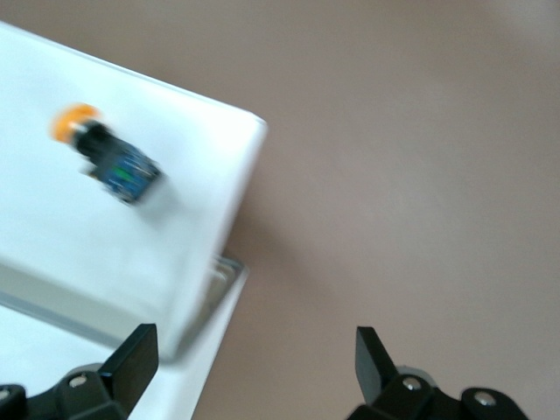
[request] Is the button at x=105, y=160 beyond where the jaws end up after a 2 in advance along their pointing direction?
[reply] Yes.
[request] How far is the button at x=105, y=160 from the tool's pointing line, up or down, in the wrist camera image? Measure in inches. No need to be exact.
[reply] 3 up
[request] Is the button at x=105, y=160 left or right of the robot hand?
[reply] left
